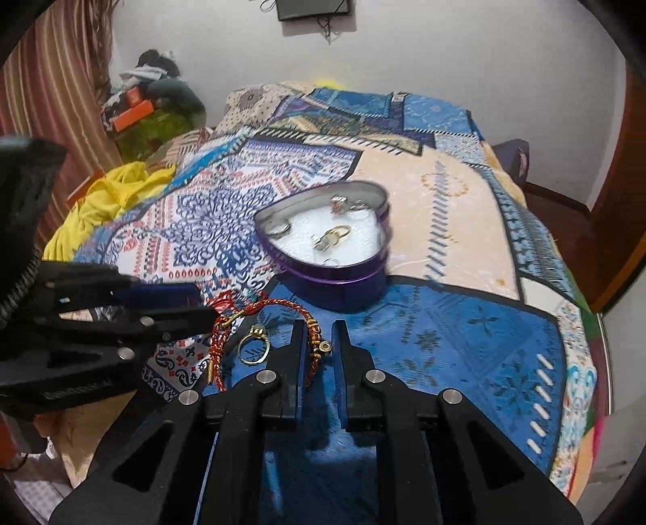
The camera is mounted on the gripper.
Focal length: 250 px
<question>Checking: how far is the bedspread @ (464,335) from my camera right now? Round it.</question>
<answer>5in.</answer>
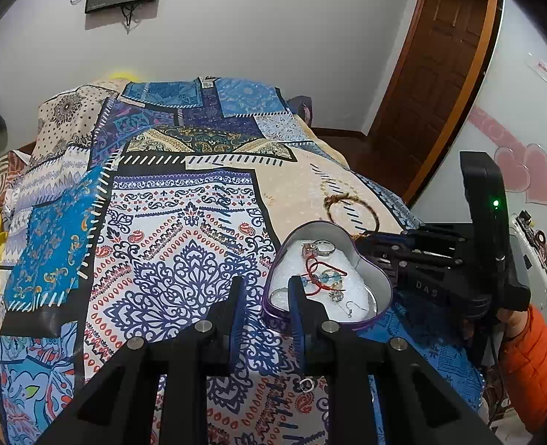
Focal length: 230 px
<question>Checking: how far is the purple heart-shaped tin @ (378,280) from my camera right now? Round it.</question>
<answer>7in.</answer>
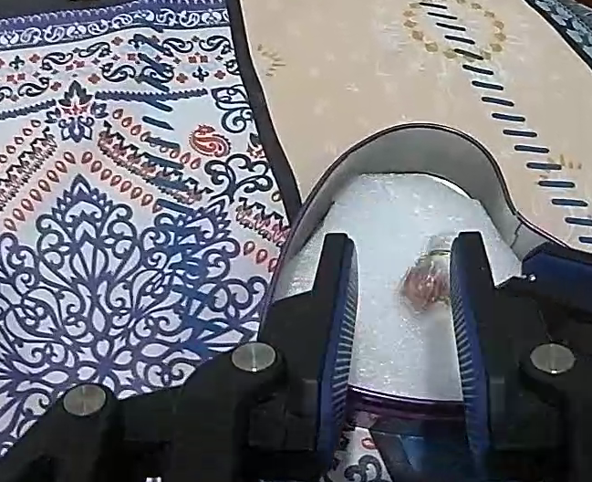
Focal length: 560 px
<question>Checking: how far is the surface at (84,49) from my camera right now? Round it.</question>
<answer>9in.</answer>
